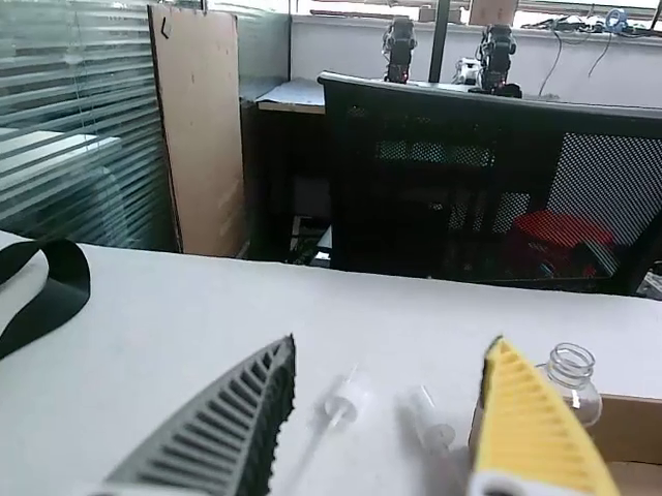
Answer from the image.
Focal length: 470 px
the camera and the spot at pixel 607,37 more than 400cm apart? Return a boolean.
False
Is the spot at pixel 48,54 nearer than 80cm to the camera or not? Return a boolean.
True
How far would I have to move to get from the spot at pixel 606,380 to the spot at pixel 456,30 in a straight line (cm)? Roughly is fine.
168cm
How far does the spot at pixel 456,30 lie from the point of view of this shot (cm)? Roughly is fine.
174cm
